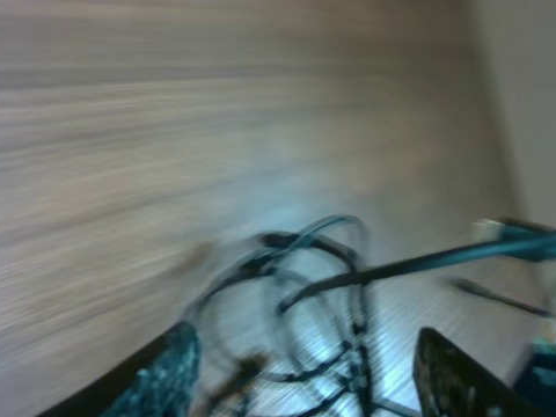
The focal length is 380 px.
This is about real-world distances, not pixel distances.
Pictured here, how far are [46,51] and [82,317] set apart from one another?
195 millimetres

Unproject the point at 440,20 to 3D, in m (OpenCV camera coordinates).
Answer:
(0.278, -0.322, 0.615)

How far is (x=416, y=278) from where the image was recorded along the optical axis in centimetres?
49.8

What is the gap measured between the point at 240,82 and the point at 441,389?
0.351 m

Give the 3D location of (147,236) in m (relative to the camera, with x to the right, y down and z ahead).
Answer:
(-0.104, 0.023, 0.311)

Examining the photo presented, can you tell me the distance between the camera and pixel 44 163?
0.278 meters

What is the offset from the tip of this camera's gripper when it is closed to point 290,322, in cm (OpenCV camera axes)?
(0.5, 8.1, 28.2)

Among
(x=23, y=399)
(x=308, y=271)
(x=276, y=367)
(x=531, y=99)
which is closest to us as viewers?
(x=23, y=399)

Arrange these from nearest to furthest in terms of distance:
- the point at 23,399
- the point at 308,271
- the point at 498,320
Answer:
the point at 23,399
the point at 308,271
the point at 498,320

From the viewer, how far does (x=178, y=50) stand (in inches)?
13.56

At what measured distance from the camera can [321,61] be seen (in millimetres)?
443

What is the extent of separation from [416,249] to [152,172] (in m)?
0.359

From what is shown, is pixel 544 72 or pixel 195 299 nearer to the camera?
pixel 195 299

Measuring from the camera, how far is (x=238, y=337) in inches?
13.54

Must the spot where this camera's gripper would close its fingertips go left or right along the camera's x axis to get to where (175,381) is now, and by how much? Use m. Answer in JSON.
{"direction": "left", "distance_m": 0.029}

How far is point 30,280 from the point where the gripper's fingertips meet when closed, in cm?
24.4

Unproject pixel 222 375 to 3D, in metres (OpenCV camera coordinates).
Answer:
(-0.047, 0.146, 0.331)

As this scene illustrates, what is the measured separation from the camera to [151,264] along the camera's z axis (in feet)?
1.017

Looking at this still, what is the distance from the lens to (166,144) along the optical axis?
1.077ft

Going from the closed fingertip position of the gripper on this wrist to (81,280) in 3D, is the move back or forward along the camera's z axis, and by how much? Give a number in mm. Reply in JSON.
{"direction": "forward", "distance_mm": 187}

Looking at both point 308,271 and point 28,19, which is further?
point 308,271

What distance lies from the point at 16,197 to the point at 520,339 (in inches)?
30.49

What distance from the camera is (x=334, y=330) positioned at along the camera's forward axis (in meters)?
0.407

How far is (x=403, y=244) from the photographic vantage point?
49.0cm

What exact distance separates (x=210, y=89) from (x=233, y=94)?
0.024 metres

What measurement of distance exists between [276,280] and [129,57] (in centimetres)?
23.6

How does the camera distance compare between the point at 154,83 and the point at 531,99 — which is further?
the point at 531,99
